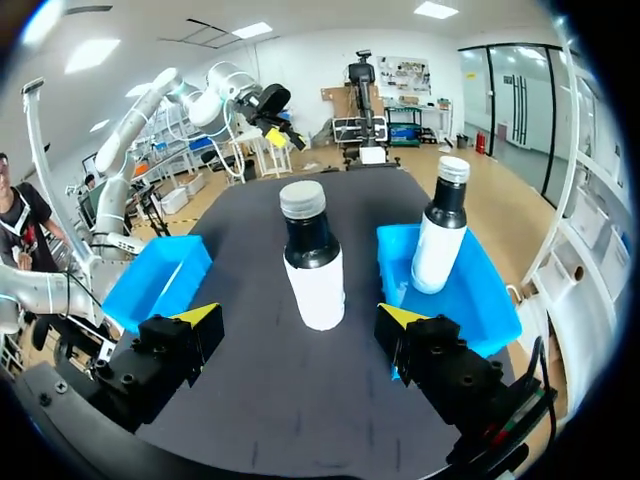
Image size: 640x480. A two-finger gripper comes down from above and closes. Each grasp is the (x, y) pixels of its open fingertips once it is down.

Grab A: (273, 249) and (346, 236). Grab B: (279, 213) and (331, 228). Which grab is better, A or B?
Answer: B

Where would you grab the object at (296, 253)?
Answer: [[273, 228], [339, 217]]

